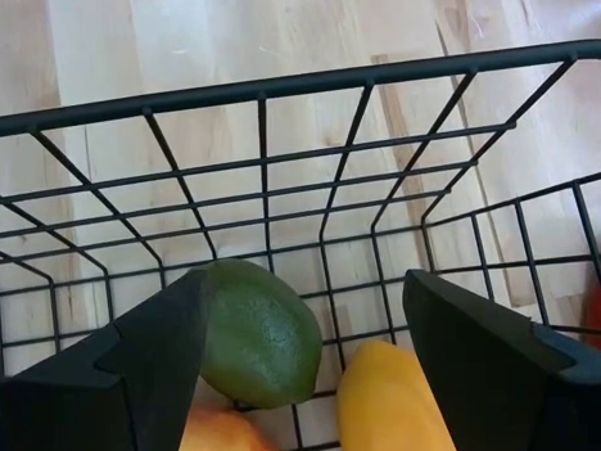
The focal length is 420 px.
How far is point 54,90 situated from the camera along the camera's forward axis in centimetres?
22.2

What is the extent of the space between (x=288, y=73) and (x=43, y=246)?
162 mm

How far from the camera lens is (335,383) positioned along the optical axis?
21.3cm

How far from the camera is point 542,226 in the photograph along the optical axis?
236mm

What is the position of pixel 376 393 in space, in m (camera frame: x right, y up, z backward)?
(0.030, -0.067, -0.170)

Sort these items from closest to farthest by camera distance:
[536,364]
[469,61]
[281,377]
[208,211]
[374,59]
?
1. [536,364]
2. [469,61]
3. [281,377]
4. [208,211]
5. [374,59]

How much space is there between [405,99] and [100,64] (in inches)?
6.81

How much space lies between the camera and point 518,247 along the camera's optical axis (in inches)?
9.19

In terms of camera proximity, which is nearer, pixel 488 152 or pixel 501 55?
pixel 501 55

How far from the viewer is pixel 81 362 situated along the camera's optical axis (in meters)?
0.059

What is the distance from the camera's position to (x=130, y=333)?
6.9cm

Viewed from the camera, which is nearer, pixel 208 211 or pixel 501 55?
pixel 501 55

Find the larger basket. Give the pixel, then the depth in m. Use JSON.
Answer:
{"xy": [253, 90], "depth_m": 0.101}

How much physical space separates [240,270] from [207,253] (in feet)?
0.146

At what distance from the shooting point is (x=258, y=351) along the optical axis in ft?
0.543

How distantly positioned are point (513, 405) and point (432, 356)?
25mm

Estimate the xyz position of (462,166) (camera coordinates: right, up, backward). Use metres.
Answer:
(0.063, 0.023, -0.165)

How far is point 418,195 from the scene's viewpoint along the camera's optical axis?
18.7cm
